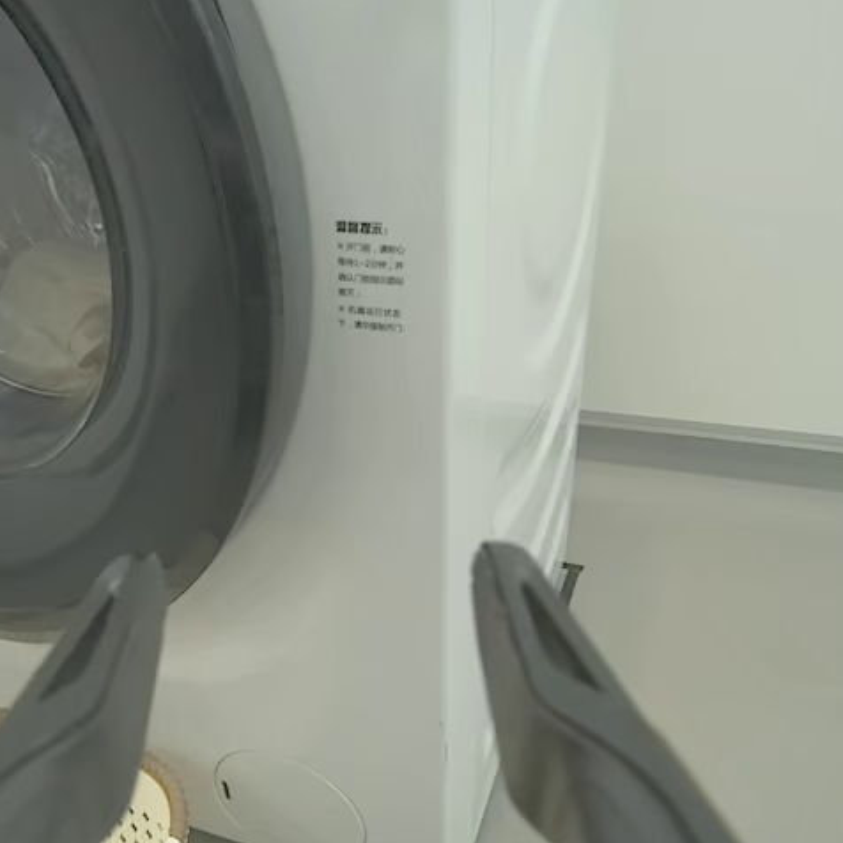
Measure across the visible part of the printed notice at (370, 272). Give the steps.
Real size ≈ 4.7 cm
Edge pixels: (370, 220), (370, 333)
Size in the image = 333 - 220 = 113 px
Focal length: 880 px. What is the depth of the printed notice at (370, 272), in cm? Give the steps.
Distance = focal length × real size / size in the image = 880 × 4.7 / 113 = 36.6 cm
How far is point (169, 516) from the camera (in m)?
0.429
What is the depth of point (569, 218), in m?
0.556
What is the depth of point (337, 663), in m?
0.490
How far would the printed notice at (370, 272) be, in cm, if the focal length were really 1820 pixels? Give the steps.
Distance = focal length × real size / size in the image = 1820 × 4.7 / 113 = 75.7 cm
